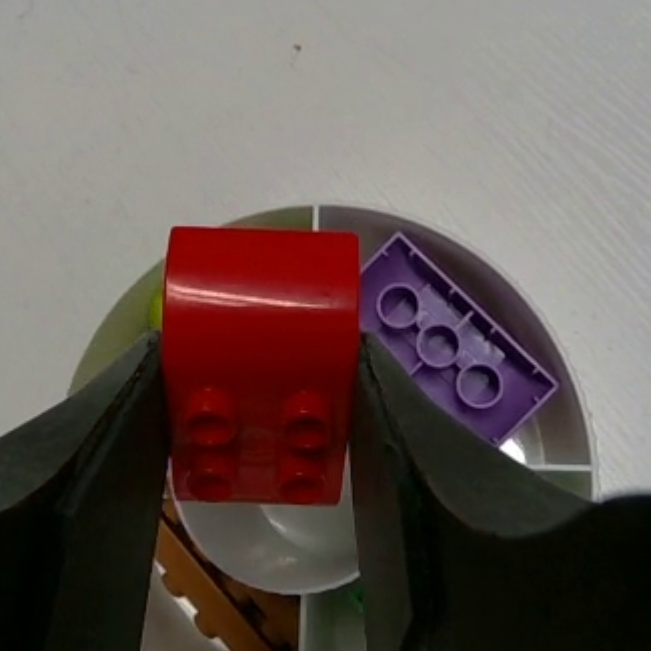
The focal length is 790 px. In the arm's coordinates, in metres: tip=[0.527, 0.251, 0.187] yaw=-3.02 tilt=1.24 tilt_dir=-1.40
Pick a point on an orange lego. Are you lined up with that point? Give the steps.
Orange lego: at (225, 603)
Going straight down, the gripper lands at: (261, 351)
Offset right in the image ≈ -0.029 m
Offset up in the image ≈ -0.051 m
Image right, in the arm's axes = (cos(yaw), sin(yaw)) = (cos(-3.02), sin(-3.02)) = (-0.993, -0.121)
Image up, in the arm's axes = (-sin(yaw), cos(yaw)) = (0.121, -0.993)
Move = offset right × image right + offset up × image up = -0.029 × (-0.993, -0.121) + (-0.051) × (0.121, -0.993) = (0.023, 0.054) m
New position = tip + move = (0.527, 0.251) + (0.023, 0.054) = (0.550, 0.305) m
Distance to move = √(0.023² + 0.054²) = 0.059 m
Lined up (within 0.02 m)? 0.059 ≥ 0.02, so no
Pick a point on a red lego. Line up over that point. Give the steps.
Red lego: at (261, 363)
Going straight down, the gripper lands at: (261, 351)
Offset right in the image ≈ 0.003 m
Offset up in the image ≈ -0.006 m
Image right, in the arm's axes = (cos(yaw), sin(yaw)) = (cos(-3.02), sin(-3.02)) = (-0.993, -0.121)
Image up, in the arm's axes = (-sin(yaw), cos(yaw)) = (0.121, -0.993)
Move = offset right × image right + offset up × image up = 0.003 × (-0.993, -0.121) + (-0.006) × (0.121, -0.993) = (-0.004, 0.006) m
New position = tip + move = (0.527, 0.251) + (-0.004, 0.006) = (0.523, 0.257) m
Distance to move = √((-0.004)² + 0.006²) = 0.007 m
Already lined up (within 0.02 m)? 0.007 < 0.02, so yes
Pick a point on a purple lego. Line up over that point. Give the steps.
Purple lego: at (461, 347)
Going straight down, the gripper lands at: (261, 351)
Offset right in the image ≈ 0.044 m
Offset up in the image ≈ 0.019 m
Image right, in the arm's axes = (cos(yaw), sin(yaw)) = (cos(-3.02), sin(-3.02)) = (-0.993, -0.121)
Image up, in the arm's axes = (-sin(yaw), cos(yaw)) = (0.121, -0.993)
Move = offset right × image right + offset up × image up = 0.044 × (-0.993, -0.121) + 0.019 × (0.121, -0.993) = (-0.041, -0.024) m
New position = tip + move = (0.527, 0.251) + (-0.041, -0.024) = (0.486, 0.227) m
Distance to move = √((-0.041)² + (-0.024)²) = 0.048 m
Already lined up (within 0.02 m)? 0.048 ≥ 0.02, so no
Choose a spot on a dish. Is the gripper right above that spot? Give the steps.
Dish: at (575, 409)
Going straight down, the gripper lands at: (261, 351)
Offset right in the image ≈ 0.070 m
Offset up in the image ≈ -0.001 m
Image right, in the arm's axes = (cos(yaw), sin(yaw)) = (cos(-3.02), sin(-3.02)) = (-0.993, -0.121)
Image up, in the arm's axes = (-sin(yaw), cos(yaw)) = (0.121, -0.993)
Move = offset right × image right + offset up × image up = 0.070 × (-0.993, -0.121) + (-0.001) × (0.121, -0.993) = (-0.070, -0.007) m
New position = tip + move = (0.527, 0.251) + (-0.070, -0.007) = (0.457, 0.244) m
Distance to move = √((-0.070)² + (-0.007)²) = 0.070 m
Lined up (within 0.02 m)? 0.070 ≥ 0.02, so no
